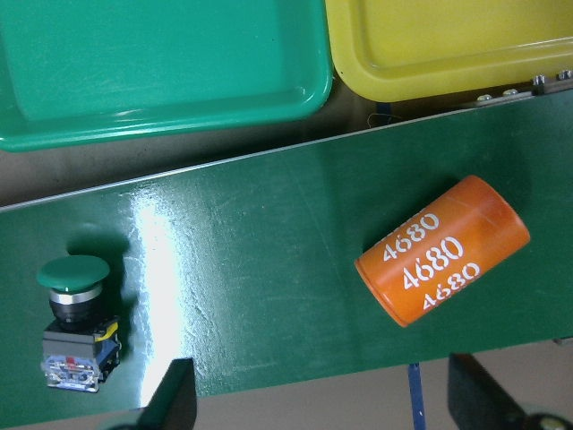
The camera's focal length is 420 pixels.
Query: If a scanner bar swept this photo starting at its right side, which would it pass over later, the green button seen at column 72, row 273 or the orange cylinder seen at column 468, row 230?
Result: the green button
Query: If the wrist rolled 180 degrees so the camera is upside down, would the green button seen at column 72, row 273 show up to the left or right of the orange cylinder seen at column 468, row 230?
Result: right
